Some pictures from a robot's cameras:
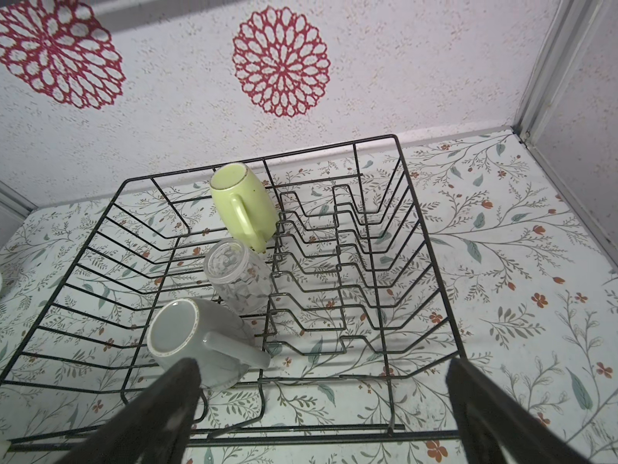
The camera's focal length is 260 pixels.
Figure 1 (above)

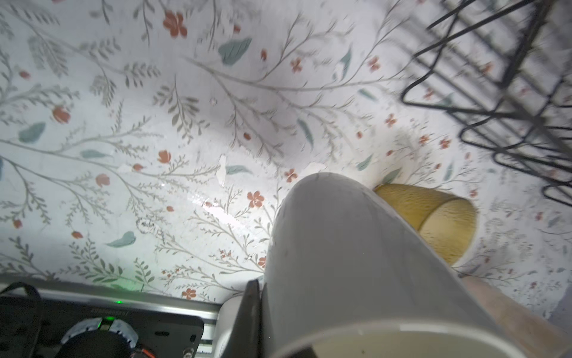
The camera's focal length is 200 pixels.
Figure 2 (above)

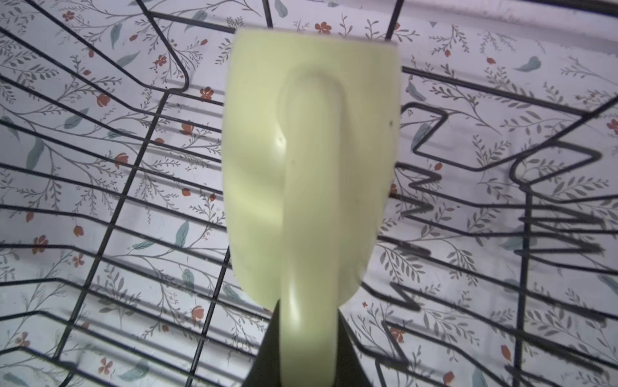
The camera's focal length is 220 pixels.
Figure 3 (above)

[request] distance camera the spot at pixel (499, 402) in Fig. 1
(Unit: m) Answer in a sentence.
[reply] In camera coordinates, the spot at pixel (499, 402) in Fig. 1 has a depth of 0.068 meters.
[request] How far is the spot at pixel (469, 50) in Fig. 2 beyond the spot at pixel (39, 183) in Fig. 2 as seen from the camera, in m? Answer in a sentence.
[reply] The front-to-back separation from the spot at pixel (39, 183) in Fig. 2 back to the spot at pixel (469, 50) in Fig. 2 is 0.055 meters.
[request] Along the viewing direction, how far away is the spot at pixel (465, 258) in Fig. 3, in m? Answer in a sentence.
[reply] Relative to the camera, the spot at pixel (465, 258) in Fig. 3 sits at a depth of 0.190 meters.
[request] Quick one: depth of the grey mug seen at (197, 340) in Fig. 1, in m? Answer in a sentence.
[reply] The grey mug seen at (197, 340) in Fig. 1 has a depth from the camera of 0.252 meters.
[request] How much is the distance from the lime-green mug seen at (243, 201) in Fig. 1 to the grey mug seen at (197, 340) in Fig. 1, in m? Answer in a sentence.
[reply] The direct distance between the lime-green mug seen at (243, 201) in Fig. 1 and the grey mug seen at (197, 340) in Fig. 1 works out to 0.179 meters.
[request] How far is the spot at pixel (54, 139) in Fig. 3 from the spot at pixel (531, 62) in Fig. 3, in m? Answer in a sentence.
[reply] The Euclidean distance from the spot at pixel (54, 139) in Fig. 3 to the spot at pixel (531, 62) in Fig. 3 measures 0.513 meters.
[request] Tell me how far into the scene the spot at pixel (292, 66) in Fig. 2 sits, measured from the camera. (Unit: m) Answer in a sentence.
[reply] The distance from the camera to the spot at pixel (292, 66) in Fig. 2 is 0.192 meters.
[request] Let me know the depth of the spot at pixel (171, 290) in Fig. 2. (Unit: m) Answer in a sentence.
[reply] From where the picture was taken, the spot at pixel (171, 290) in Fig. 2 is about 0.224 meters away.
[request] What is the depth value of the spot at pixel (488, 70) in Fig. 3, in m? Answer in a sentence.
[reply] Measured from the camera, the spot at pixel (488, 70) in Fig. 3 is 0.224 meters away.
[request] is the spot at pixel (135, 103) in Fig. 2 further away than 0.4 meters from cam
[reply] no
